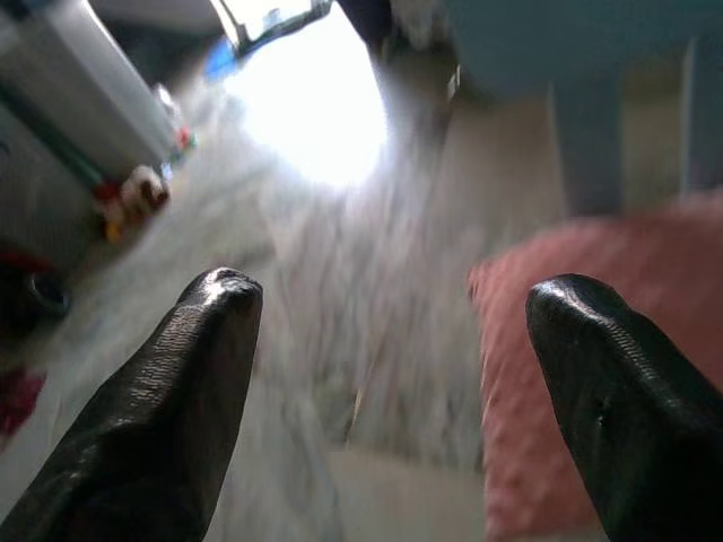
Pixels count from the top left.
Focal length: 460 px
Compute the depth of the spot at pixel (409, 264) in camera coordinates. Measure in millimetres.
about 907 mm

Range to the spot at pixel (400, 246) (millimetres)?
about 946 mm

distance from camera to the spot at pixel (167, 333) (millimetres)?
about 71 mm

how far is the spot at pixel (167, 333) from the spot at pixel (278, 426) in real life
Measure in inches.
about 31.6 in

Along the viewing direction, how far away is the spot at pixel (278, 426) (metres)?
about 0.819 m

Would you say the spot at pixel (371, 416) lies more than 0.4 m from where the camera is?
yes

